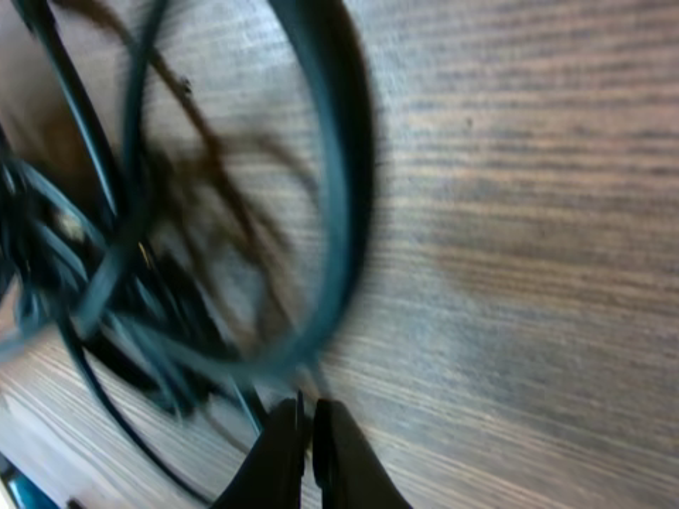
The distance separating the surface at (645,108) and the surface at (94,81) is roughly 15.6 cm.
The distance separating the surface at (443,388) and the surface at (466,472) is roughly 2.8 cm.
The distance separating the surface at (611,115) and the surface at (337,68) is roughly 5.3 cm.
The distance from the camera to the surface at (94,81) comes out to 15.0 cm.
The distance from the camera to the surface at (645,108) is 7.4 cm.
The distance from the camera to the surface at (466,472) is 12.8 cm.
